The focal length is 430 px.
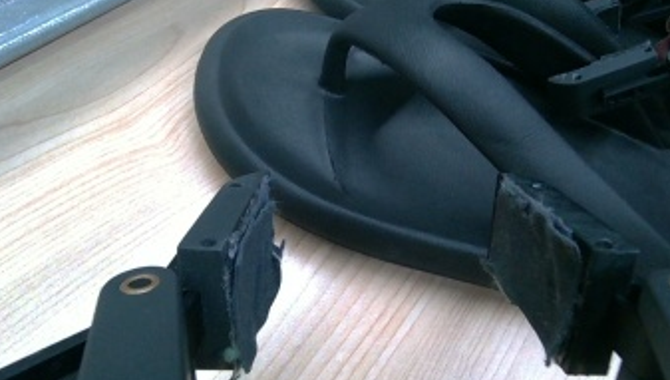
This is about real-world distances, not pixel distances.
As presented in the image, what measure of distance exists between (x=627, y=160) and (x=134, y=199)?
0.714ft

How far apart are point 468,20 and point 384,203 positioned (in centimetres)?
8.7

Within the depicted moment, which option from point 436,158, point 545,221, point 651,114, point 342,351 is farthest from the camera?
point 651,114

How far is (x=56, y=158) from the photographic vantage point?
167 millimetres

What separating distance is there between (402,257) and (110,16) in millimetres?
176

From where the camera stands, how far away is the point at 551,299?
0.08 metres

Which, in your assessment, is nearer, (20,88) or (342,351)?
(342,351)

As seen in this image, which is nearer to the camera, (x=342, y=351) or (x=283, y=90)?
(x=342, y=351)

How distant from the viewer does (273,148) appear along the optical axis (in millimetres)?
169

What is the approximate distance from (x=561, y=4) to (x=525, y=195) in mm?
146

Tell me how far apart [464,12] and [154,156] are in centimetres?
14.1

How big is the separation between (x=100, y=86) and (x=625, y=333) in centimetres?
20.2

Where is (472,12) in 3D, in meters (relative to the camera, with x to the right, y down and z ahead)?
(0.057, -0.074, 0.180)

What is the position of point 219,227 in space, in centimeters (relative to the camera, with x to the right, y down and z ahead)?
(-2.1, 0.7, 7.8)

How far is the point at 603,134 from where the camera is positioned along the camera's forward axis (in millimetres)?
205

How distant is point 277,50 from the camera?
0.19m

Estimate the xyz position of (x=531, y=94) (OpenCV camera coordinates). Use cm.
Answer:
(9.5, -4.6, 20.6)

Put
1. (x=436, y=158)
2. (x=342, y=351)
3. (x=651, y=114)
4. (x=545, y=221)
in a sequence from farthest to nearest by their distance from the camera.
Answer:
1. (x=651, y=114)
2. (x=436, y=158)
3. (x=342, y=351)
4. (x=545, y=221)

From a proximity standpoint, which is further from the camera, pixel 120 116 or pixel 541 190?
pixel 120 116

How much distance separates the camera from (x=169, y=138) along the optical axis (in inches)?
7.17

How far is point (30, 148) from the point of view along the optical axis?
0.17m

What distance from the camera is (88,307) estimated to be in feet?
0.47

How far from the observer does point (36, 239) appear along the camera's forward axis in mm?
151
